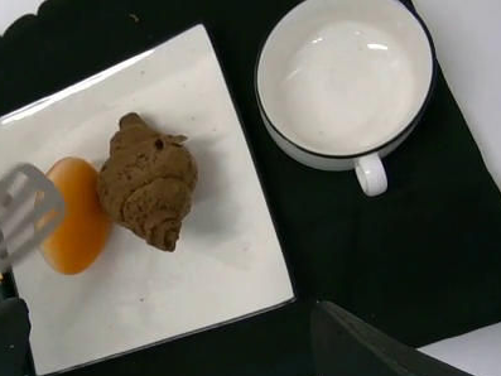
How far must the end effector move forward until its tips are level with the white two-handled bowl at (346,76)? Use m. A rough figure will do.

0.22 m from the fingertips.

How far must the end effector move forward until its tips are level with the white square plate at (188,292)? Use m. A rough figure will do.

0.13 m from the fingertips.

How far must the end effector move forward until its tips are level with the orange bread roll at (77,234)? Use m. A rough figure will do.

0.15 m from the fingertips.

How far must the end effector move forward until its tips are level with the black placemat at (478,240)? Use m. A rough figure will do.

0.13 m from the fingertips.

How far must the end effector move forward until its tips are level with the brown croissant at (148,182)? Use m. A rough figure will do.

0.16 m from the fingertips.

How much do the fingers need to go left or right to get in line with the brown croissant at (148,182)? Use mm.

Roughly 20 mm left.

